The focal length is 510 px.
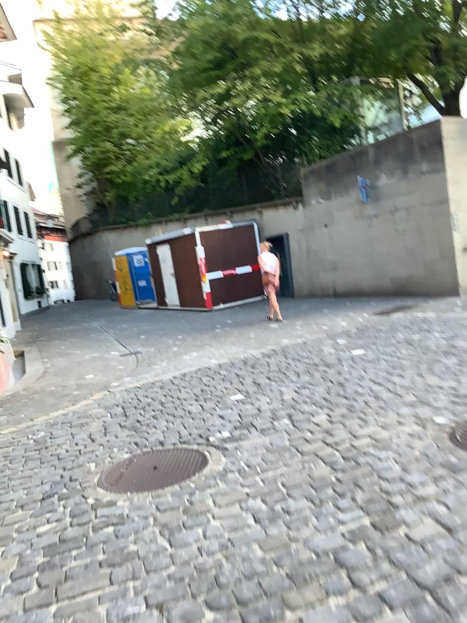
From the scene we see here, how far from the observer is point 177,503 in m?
2.80

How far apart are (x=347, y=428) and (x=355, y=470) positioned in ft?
2.34

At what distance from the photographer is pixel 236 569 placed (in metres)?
2.12

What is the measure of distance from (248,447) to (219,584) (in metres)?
1.48

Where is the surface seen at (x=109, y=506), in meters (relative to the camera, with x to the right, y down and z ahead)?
(-0.69, 1.13, 2.90)

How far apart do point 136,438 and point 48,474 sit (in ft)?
2.40

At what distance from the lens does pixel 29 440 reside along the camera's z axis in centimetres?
448

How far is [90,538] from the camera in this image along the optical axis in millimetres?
2578

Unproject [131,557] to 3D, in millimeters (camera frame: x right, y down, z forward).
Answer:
(-459, 1148, 2338)

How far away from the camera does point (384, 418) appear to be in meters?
3.68

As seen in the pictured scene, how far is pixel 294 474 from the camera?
2955 mm

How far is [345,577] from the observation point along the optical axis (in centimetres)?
198

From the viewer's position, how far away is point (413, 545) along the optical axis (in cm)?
211

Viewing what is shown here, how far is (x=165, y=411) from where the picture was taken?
15.6 feet

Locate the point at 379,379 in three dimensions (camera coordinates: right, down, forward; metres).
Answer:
(1.35, 0.69, 4.72)
